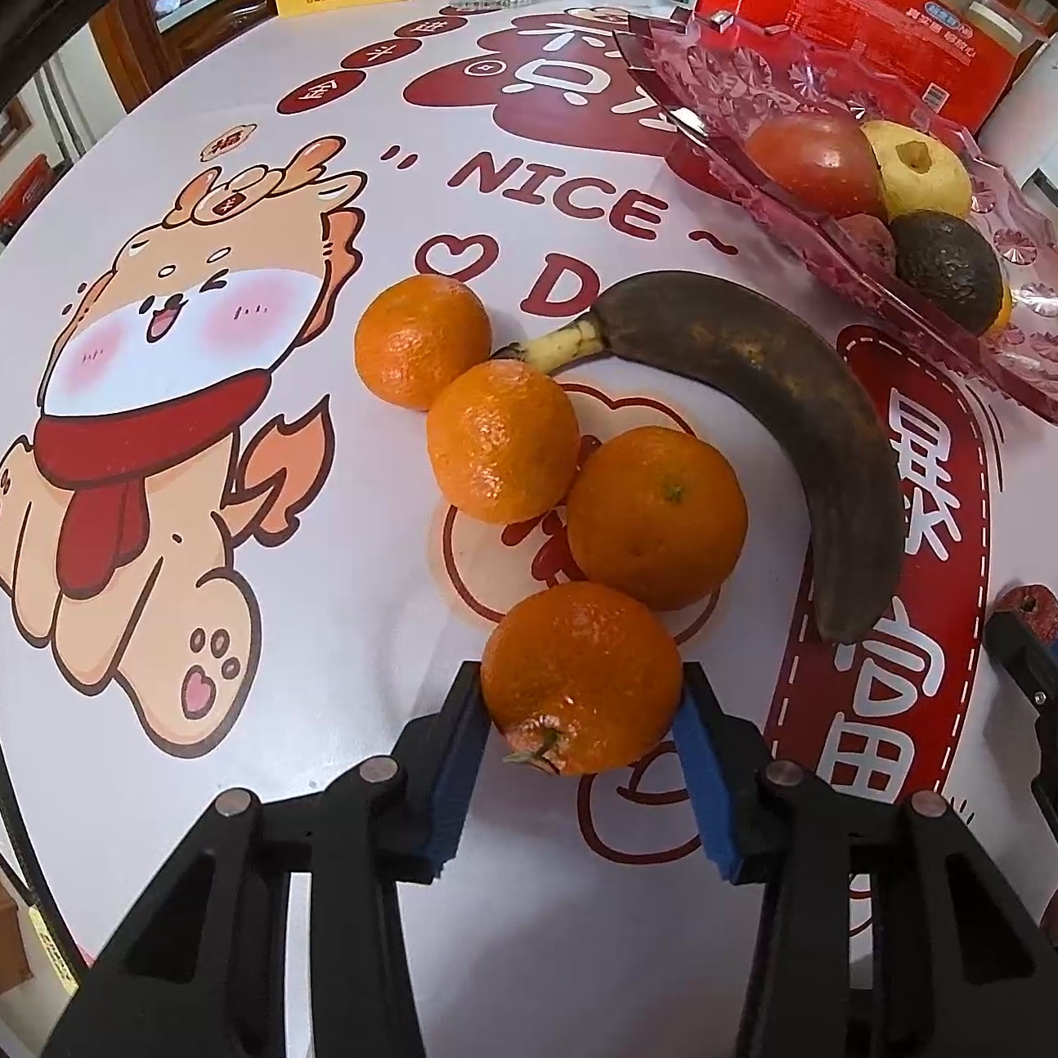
If the camera turned toward the dark overripe banana located at (x=692, y=325) and badly overshot, from which edge of the view would the dark overripe banana located at (x=692, y=325) leave, right or left?

Left

Project the centers of the dark round fruit located at (x=946, y=258) and the dark overripe banana located at (x=692, y=325) onto the image's horizontal axis. Which end of the resulting interval, left or right, comes from the dark overripe banana located at (x=692, y=325)?

Left

If someone pokes the right side of the orange located at (x=578, y=668) from the camera's perspective, does it slide closer or farther with respect to the dark round fruit located at (x=946, y=258)?

Farther

